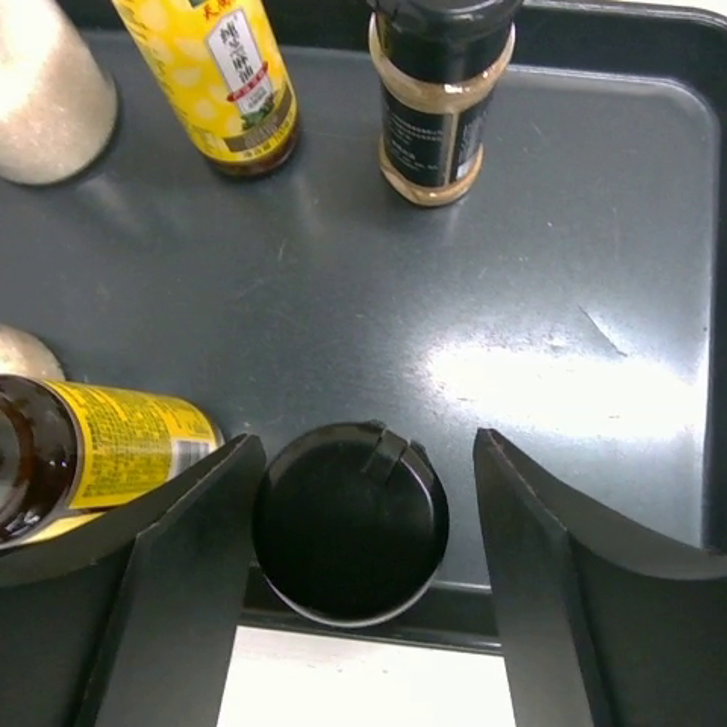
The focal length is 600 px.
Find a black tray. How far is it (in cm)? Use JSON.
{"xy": [588, 309], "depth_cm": 23.2}
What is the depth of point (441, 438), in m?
0.226
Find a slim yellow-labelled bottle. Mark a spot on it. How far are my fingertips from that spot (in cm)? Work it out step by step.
Where the fingertips would meet: pixel (367, 446), depth ≈ 14.9 cm
Slim yellow-labelled bottle: pixel (211, 52), depth ≈ 16.9 cm
Forward = object depth − fingertip depth = 16.9 − 14.9 = 2.0 cm
Right of the fingertips ≈ -4.5 cm
Down from the fingertips ≈ -11.0 cm
Straight-line distance = √(forward² + right² + down²) = √(2.0² + (-4.5)² + (-11.0)²) = 12.1 cm
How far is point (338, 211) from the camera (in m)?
0.240
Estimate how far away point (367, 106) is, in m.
0.246
